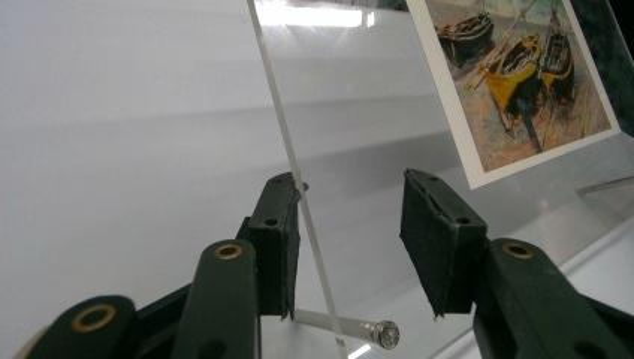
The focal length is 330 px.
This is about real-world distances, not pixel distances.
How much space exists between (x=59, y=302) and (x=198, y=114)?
14.1 cm

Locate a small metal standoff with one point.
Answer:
(385,332)

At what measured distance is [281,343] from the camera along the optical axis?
0.143 m

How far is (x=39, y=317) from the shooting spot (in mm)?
129

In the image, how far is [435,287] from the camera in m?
0.084

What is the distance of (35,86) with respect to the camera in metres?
0.208

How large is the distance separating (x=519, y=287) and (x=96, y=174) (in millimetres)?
200

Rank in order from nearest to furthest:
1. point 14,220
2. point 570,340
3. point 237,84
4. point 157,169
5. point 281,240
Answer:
1. point 570,340
2. point 281,240
3. point 14,220
4. point 157,169
5. point 237,84

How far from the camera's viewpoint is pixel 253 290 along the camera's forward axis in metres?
0.062

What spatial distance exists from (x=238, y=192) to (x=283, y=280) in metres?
0.125

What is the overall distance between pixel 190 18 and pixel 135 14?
49 mm

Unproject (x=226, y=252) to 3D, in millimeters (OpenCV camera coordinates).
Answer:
(-21, 17, 75)

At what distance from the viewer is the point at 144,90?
23.4 centimetres

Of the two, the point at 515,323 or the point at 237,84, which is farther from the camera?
the point at 237,84

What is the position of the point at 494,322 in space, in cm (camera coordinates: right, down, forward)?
(3.9, 3.2, 7.1)

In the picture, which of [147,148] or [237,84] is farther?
[237,84]

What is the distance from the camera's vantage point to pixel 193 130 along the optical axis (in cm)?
22.1

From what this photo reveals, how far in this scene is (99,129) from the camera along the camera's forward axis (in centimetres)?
20.0
